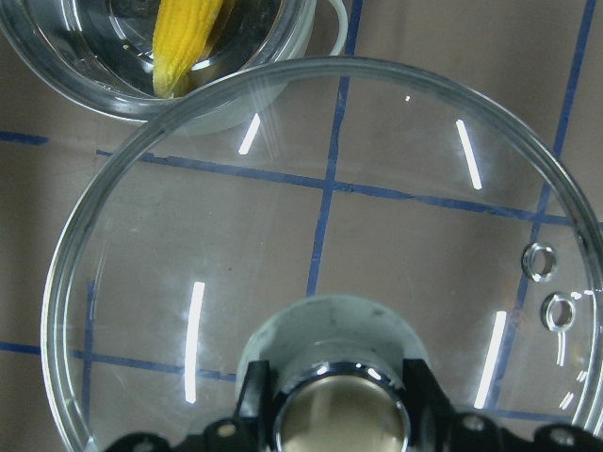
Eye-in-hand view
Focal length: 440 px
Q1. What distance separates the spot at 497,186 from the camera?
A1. ~472 mm

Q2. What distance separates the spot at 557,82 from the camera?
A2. ~457 mm

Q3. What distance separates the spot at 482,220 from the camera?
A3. ~480 mm

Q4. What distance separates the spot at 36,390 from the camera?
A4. ~507 mm

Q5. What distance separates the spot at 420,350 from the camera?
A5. ~156 mm

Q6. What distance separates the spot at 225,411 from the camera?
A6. ~443 mm

